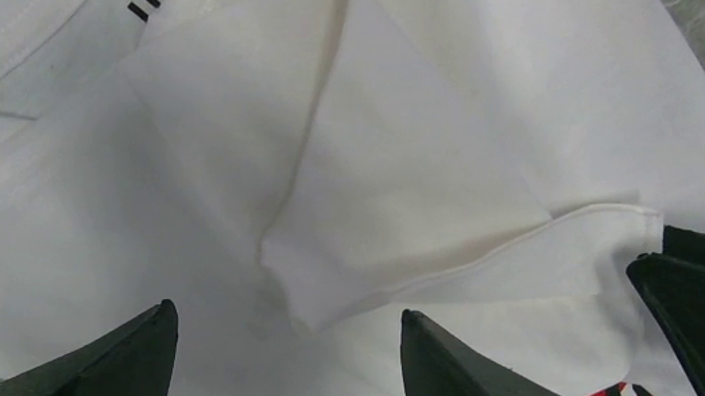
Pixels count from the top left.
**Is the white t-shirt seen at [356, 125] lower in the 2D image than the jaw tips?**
No.

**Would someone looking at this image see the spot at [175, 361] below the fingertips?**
Yes.

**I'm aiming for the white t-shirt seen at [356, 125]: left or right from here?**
Pretty sure it's right.

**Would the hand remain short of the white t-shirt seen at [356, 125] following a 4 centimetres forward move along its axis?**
Yes

